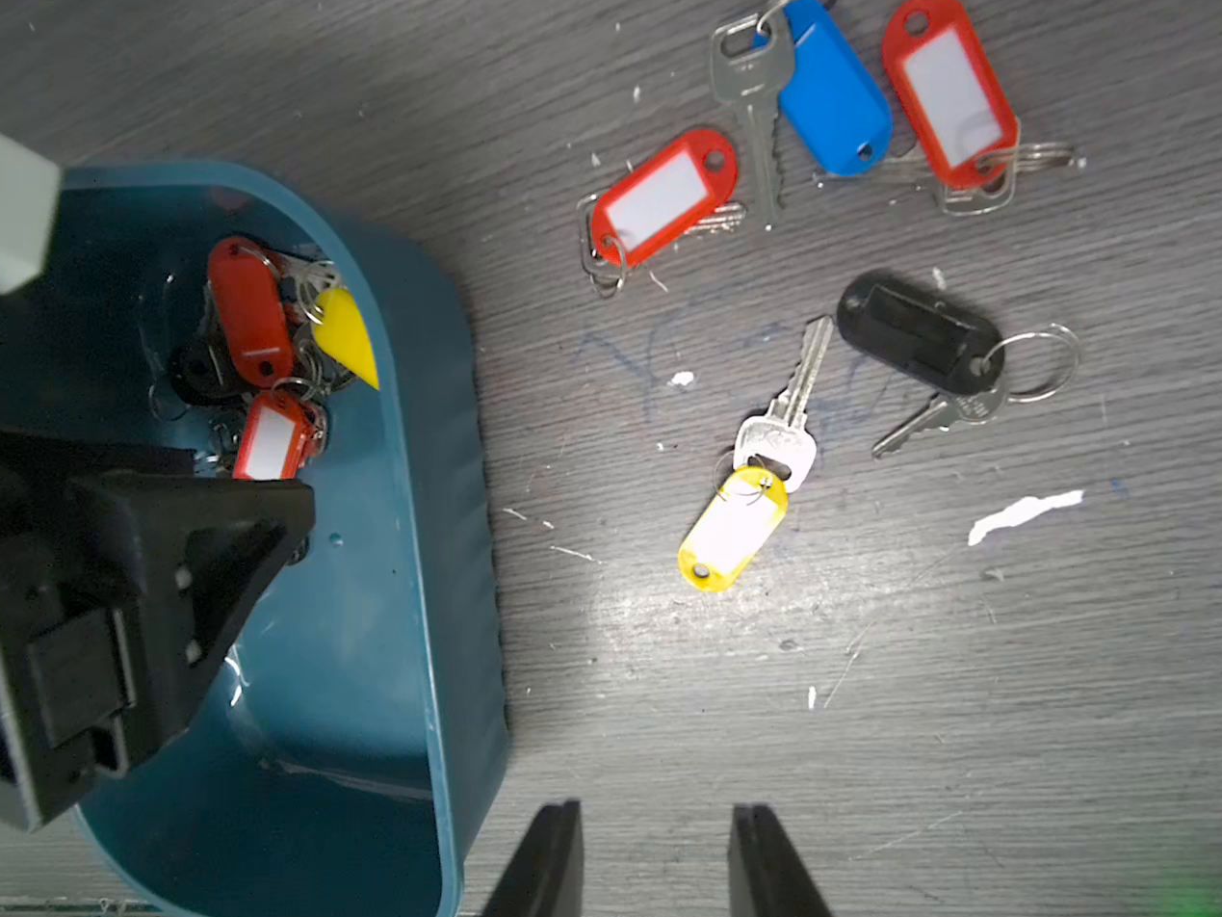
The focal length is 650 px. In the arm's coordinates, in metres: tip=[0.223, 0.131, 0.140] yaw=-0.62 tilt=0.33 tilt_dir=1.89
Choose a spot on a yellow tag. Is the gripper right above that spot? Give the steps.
Yellow tag: at (742, 515)
Going straight down, the gripper lands at: (783, 524)
Error right in the picture ≈ -0.013 m
Error up in the picture ≈ 0.002 m
Picture right, in the arm's axes = (cos(yaw), sin(yaw)) = (cos(-0.62), sin(-0.62)) = (0.814, -0.581)
Picture up, in the arm's axes = (-sin(yaw), cos(yaw)) = (0.581, 0.814)
Move = error right × picture right + error up × picture up = -0.013 × (0.814, -0.581) + 0.002 × (0.581, 0.814) = (-0.009, 0.009) m
Target = tip + move = (0.223, 0.131) + (-0.009, 0.009) = (0.214, 0.140) m
Length of the move = √((-0.009)² + 0.009²) = 0.013 m
Lined up (within 0.02 m)? 0.013 < 0.02, so yes
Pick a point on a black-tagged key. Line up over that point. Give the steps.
Black-tagged key: at (923, 334)
Going straight down, the gripper lands at: (783, 524)
Error right in the picture ≈ 0.038 m
Error up in the picture ≈ 0.059 m
Picture right, in the arm's axes = (cos(yaw), sin(yaw)) = (cos(-0.62), sin(-0.62)) = (0.814, -0.581)
Picture up, in the arm's axes = (-sin(yaw), cos(yaw)) = (0.581, 0.814)
Move = error right × picture right + error up × picture up = 0.038 × (0.814, -0.581) + 0.059 × (0.581, 0.814) = (0.065, 0.026) m
Target = tip + move = (0.223, 0.131) + (0.065, 0.026) = (0.288, 0.157) m
Length of the move = √(0.065² + 0.026²) = 0.070 m
Lined up to begin with (within 0.02 m)? 0.070 ≥ 0.02, so no
